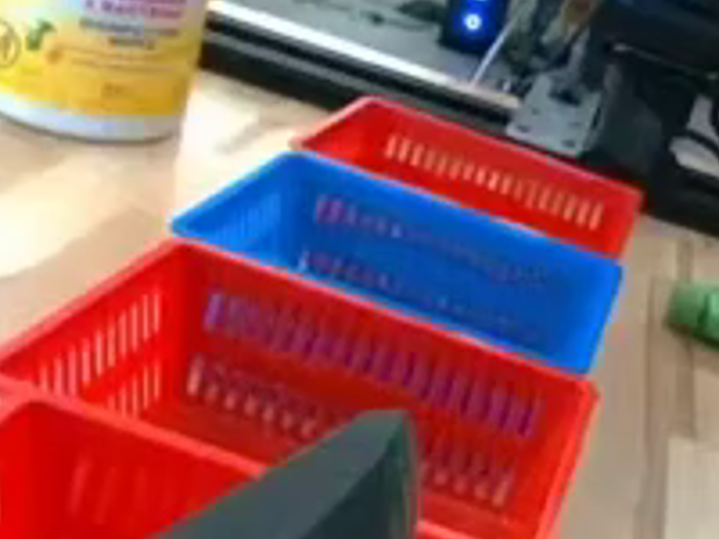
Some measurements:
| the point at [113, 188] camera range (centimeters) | 53.0 |
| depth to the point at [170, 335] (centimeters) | 38.1 |
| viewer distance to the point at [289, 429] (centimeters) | 39.1 |
